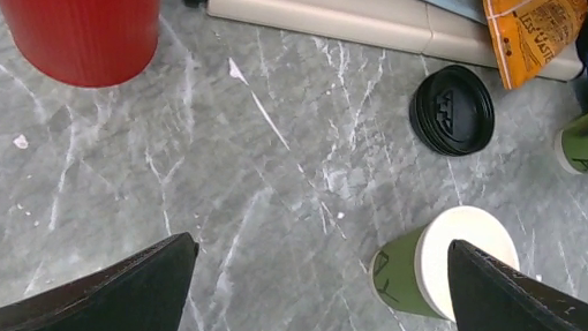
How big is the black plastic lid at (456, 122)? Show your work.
Physical size ≈ 9.1 cm
Opposite edges: (432, 74), (472, 152)
Size in the image = √((472 - 432)² + (152 - 74)²) = 88 px
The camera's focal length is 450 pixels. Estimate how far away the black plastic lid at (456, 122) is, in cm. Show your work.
Depth = focal length · physical size / size in the image = 450 · 9.1 / 88 = 46.5 cm
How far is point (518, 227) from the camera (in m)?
0.501
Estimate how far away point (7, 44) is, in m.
0.339
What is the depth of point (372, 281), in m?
0.412
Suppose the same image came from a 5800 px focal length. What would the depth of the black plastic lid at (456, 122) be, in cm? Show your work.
Depth = focal length · physical size / size in the image = 5800 · 9.1 / 88 = 599.8 cm
